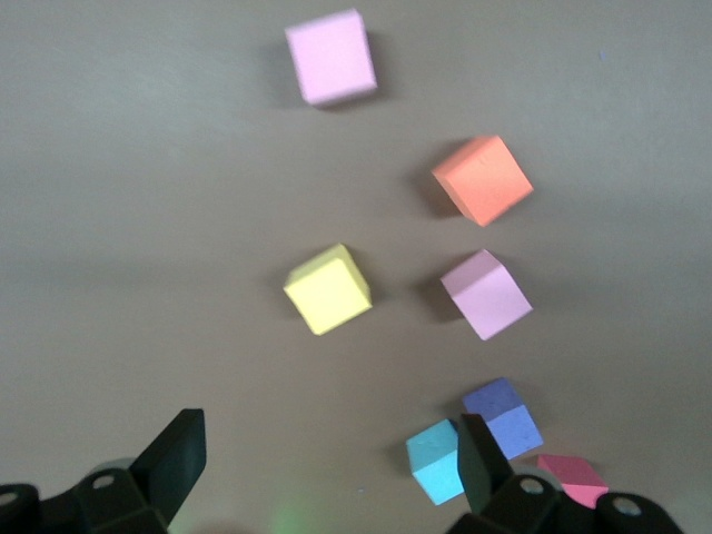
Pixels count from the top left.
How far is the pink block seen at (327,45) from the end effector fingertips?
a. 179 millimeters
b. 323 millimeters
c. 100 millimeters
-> b
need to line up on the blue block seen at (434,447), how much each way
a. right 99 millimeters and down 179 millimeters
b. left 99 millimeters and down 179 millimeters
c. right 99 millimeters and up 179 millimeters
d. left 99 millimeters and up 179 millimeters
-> a
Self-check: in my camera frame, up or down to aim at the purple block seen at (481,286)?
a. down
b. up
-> b
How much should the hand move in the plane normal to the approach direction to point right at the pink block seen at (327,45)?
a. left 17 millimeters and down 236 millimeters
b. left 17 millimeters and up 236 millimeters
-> b
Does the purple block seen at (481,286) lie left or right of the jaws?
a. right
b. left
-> a
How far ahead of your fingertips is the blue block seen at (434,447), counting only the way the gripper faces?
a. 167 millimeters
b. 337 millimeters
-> b
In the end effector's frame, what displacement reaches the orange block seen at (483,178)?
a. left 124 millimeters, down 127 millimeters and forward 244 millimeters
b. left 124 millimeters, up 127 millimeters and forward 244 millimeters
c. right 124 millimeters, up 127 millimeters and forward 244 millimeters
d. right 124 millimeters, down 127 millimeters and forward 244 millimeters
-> c
